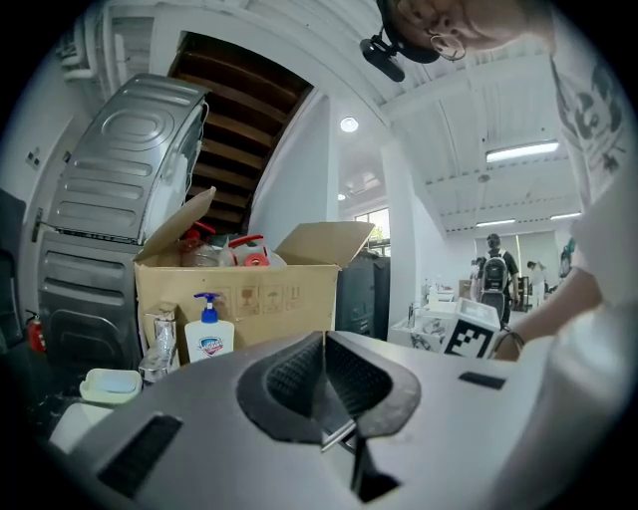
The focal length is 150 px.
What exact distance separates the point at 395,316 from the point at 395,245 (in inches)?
25.62

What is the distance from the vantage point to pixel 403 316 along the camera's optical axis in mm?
1163

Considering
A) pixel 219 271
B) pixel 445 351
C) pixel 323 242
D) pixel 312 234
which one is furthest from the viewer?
pixel 312 234

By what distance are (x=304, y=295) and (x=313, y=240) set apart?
0.37m

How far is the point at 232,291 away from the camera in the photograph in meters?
0.29

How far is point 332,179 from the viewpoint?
87.0 cm

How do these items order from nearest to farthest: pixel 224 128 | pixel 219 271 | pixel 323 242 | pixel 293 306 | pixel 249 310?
pixel 219 271, pixel 249 310, pixel 293 306, pixel 323 242, pixel 224 128

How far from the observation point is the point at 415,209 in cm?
127.7

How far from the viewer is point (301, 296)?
1.288 feet

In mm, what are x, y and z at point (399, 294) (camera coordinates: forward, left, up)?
(1226, -707, -353)

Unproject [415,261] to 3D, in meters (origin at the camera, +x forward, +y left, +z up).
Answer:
(1.153, -0.810, -0.056)

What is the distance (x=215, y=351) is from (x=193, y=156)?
1.14 meters

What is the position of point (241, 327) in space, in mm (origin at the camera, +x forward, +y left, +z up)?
(298, 176, -164)

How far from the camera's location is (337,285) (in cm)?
103.1

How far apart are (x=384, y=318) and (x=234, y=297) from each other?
58.73 inches

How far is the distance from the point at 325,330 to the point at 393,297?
1.04 meters

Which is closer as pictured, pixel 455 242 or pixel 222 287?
pixel 222 287

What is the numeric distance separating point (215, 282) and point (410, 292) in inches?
53.04

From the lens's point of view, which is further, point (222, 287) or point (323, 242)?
point (323, 242)

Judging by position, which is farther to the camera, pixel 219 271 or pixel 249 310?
pixel 249 310

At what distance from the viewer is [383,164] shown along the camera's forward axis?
1.48 m

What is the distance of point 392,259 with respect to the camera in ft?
4.33

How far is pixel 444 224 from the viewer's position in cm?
362.9
